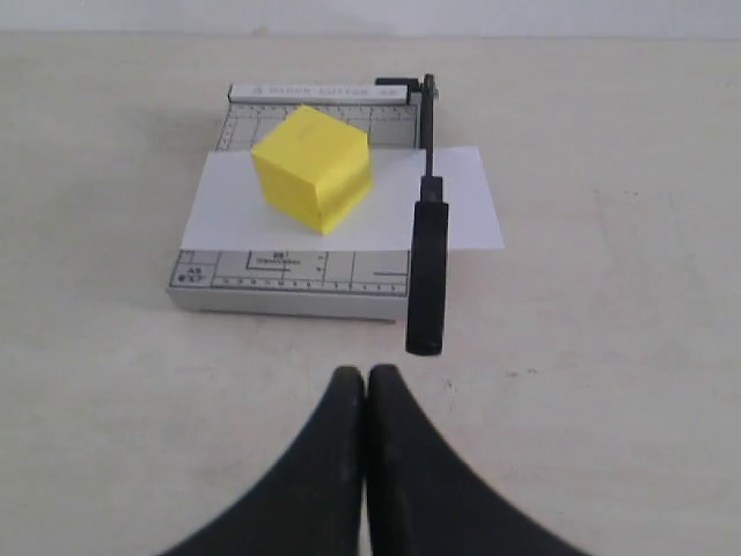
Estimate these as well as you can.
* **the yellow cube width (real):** 8.8 cm
